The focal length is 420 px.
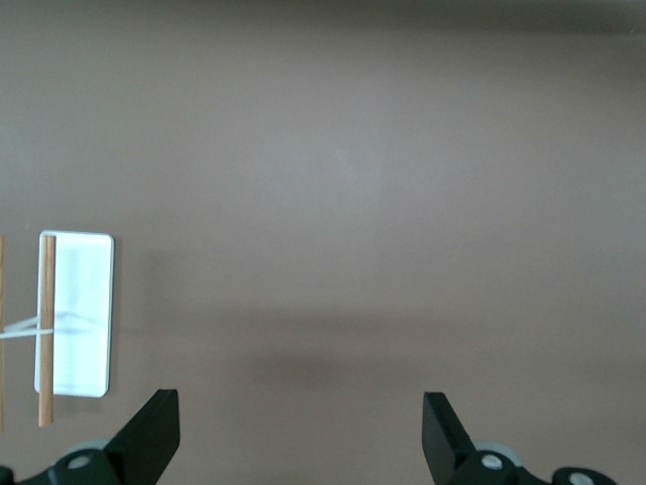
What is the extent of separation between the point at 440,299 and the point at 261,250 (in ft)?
0.883

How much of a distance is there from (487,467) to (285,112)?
0.555m

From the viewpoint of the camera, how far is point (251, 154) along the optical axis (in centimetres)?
59.6

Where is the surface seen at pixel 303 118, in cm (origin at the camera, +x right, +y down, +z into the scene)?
(-2.7, -17.8, 59.1)

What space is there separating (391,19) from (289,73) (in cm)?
16.2

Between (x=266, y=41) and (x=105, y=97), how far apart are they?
0.248 metres

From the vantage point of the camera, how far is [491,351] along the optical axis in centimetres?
59.6

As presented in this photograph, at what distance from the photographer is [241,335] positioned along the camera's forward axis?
1.995 feet

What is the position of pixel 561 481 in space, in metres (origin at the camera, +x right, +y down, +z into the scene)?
(0.056, 0.056, 0.095)

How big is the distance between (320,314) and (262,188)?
20.1 cm

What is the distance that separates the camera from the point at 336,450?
61.1cm

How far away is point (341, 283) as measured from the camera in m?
0.600

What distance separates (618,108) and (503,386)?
0.429 metres

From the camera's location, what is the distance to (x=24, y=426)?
62.5 centimetres

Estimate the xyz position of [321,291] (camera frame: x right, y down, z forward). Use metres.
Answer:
(-0.002, 0.070, 0.601)

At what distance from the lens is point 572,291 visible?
58.8 centimetres

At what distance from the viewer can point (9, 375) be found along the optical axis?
62.2 centimetres

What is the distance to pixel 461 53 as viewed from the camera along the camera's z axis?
580 millimetres
